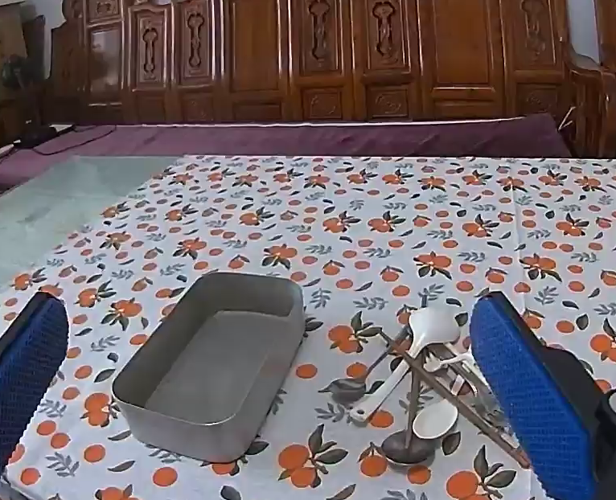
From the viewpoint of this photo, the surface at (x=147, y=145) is 1.6 m away.
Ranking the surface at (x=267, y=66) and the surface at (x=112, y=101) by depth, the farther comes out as the surface at (x=112, y=101).
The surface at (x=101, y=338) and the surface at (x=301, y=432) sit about 0.3 m from each other.
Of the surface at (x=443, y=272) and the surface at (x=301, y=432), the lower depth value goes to the surface at (x=301, y=432).
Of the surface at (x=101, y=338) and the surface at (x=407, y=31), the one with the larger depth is the surface at (x=407, y=31).
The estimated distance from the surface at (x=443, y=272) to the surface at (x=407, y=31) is 1.1 m.
